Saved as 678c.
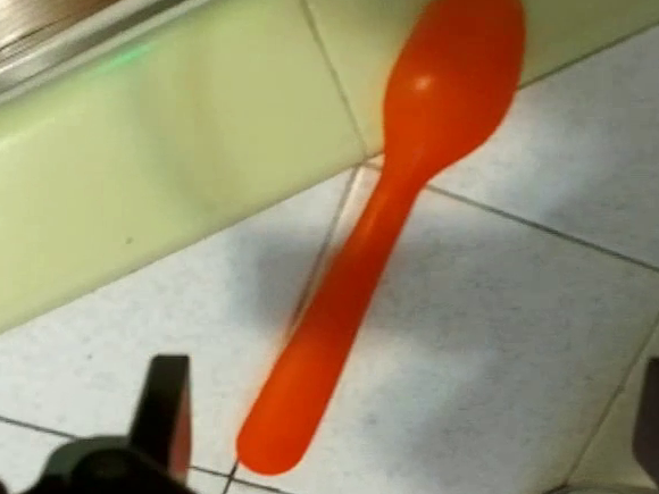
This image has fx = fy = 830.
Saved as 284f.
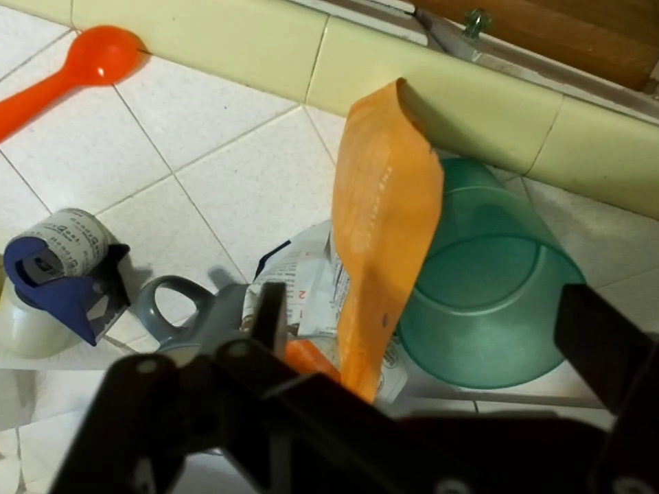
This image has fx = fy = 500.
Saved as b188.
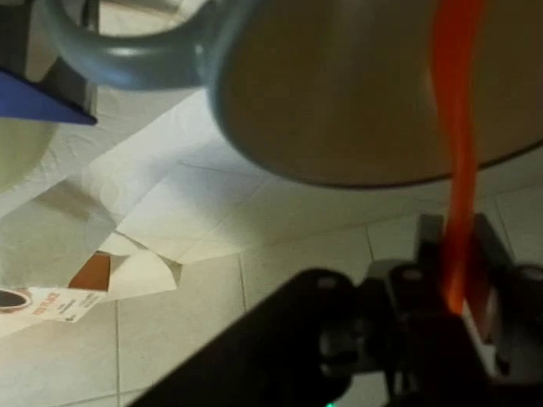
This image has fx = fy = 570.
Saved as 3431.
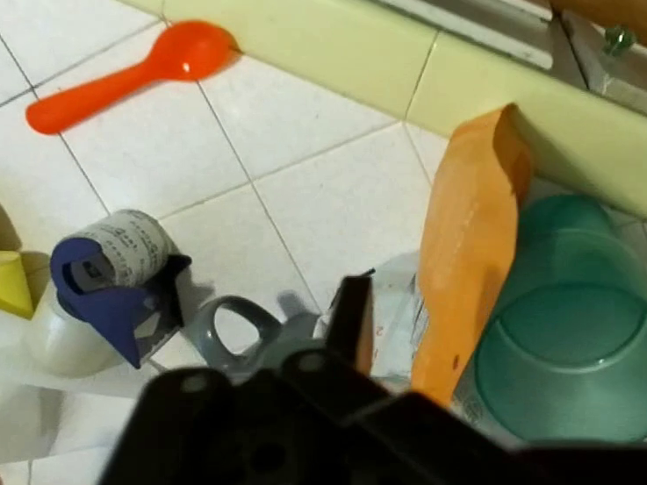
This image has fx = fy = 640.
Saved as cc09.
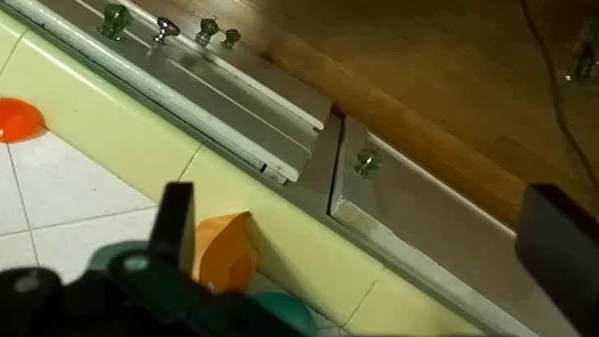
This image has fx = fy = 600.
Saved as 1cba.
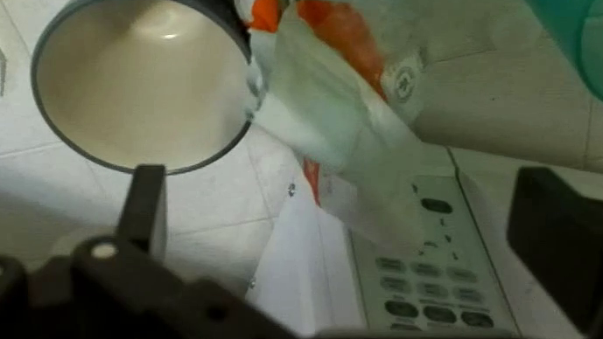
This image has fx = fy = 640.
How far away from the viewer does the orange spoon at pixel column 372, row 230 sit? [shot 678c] about 23.8 centimetres
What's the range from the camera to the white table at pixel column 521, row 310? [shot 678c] about 25.9 centimetres
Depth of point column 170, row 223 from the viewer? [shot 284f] about 38.3 centimetres
